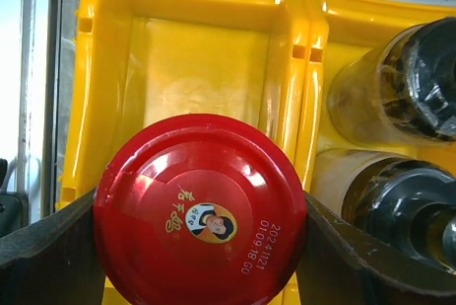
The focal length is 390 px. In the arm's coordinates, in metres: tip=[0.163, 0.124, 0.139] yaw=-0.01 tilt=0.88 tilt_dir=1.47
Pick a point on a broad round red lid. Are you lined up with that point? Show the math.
Broad round red lid: pixel (199, 218)
Going straight down, the gripper lands at: (206, 196)
Error right in the picture ≈ -0.004 m
Error up in the picture ≈ -0.001 m
Picture right, in the arm's axes = (cos(yaw), sin(yaw)) = (cos(-0.01), sin(-0.01)) = (1.000, -0.010)
Picture up, in the arm's axes = (-sin(yaw), cos(yaw)) = (0.010, 1.000)
Move = error right × picture right + error up × picture up = -0.004 × (1.000, -0.010) + (-0.001) × (0.010, 1.000) = (-0.004, -0.001) m
Goal = tip + move = (0.163, 0.124) + (-0.004, -0.001) = (0.159, 0.123) m
Length of the move = √((-0.004)² + (-0.001)²) = 0.004 m
Lined up (within 0.02 m)? 0.004 < 0.02, so yes
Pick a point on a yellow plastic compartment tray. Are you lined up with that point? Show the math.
Yellow plastic compartment tray: pixel (205, 59)
Going straight down, the gripper lands at: (206, 196)
Error right in the picture ≈ 0.006 m
Error up in the picture ≈ 0.081 m
Picture right, in the arm's axes = (cos(yaw), sin(yaw)) = (cos(-0.01), sin(-0.01)) = (1.000, -0.010)
Picture up, in the arm's axes = (-sin(yaw), cos(yaw)) = (0.010, 1.000)
Move = error right × picture right + error up × picture up = 0.006 × (1.000, -0.010) + 0.081 × (0.010, 1.000) = (0.007, 0.081) m
Goal = tip + move = (0.163, 0.124) + (0.007, 0.081) = (0.170, 0.205) m
Length of the move = √(0.007² + 0.081²) = 0.081 m
Lined up (within 0.02 m)? 0.081 ≥ 0.02, so no
